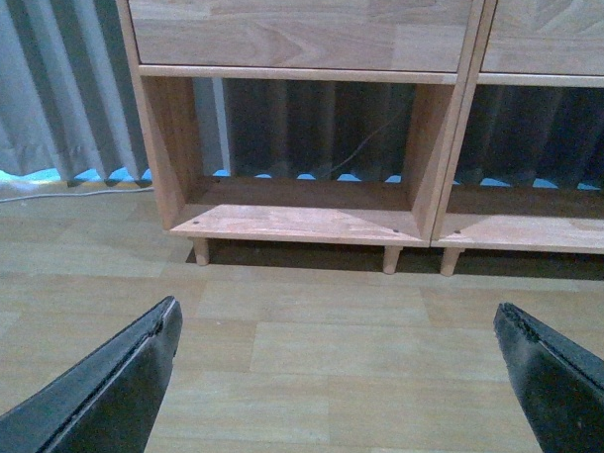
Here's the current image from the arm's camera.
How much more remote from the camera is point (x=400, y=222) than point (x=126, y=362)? approx. 85.7 centimetres
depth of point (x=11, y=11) approx. 101.3 centimetres
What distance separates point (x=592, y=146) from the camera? approx. 105.7 centimetres
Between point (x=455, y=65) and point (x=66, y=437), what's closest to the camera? point (x=66, y=437)
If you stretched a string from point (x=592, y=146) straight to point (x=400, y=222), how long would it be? approx. 60.0 centimetres
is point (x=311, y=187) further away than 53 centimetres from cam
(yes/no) yes
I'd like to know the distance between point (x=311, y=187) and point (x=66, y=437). approx. 102.2 centimetres
